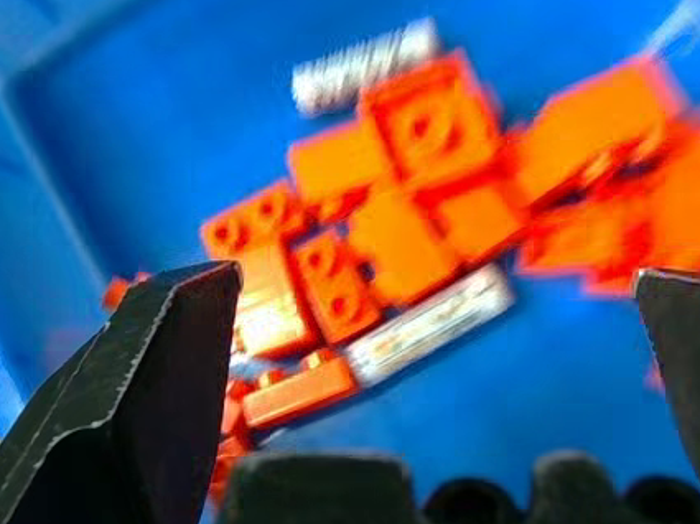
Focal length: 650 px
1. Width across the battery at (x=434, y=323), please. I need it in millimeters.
Around 13 mm
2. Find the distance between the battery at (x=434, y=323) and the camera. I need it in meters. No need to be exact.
Around 0.17 m
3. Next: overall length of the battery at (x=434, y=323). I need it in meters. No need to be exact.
Around 0.05 m
